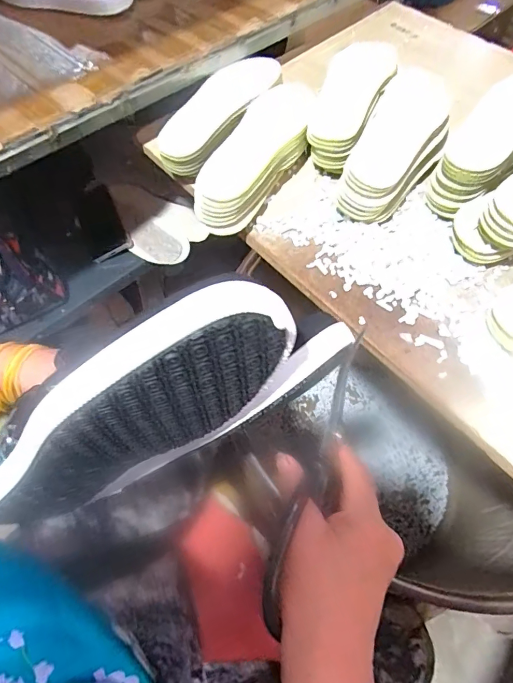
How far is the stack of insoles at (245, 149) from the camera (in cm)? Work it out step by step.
Edges: (309, 89), (203, 224)
True size ≈ 22.5 cm
Size in the image = √((309 − 203)² + (224 − 89)²) = 172 px
Focal length ≈ 410 px
Distance from the camera = focal length × true size / size in the image = 410 × 22.5 / 172 = 53.6 cm
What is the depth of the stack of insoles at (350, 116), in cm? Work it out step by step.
Edges: (384, 42), (315, 166)
True size ≈ 19.8 cm
Size in the image = √((384 − 315)² + (166 − 42)²) = 142 px
Distance from the camera = focal length × true size / size in the image = 410 × 19.8 / 142 = 57.2 cm
